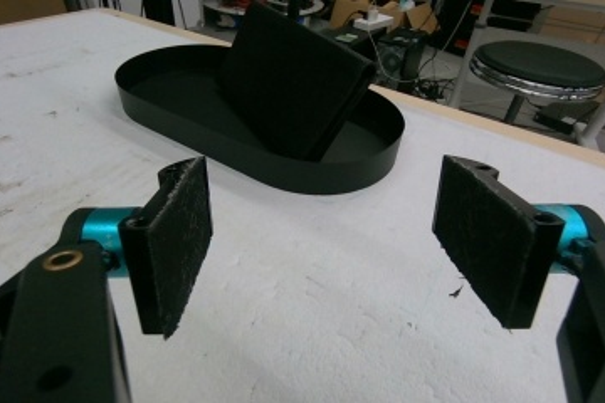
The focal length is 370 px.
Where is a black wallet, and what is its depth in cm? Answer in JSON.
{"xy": [294, 79], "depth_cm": 30.6}
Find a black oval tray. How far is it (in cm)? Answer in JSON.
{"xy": [173, 101], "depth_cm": 37.9}
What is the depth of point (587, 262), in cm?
7.1
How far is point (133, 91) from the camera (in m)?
0.384
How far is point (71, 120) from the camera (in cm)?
34.1
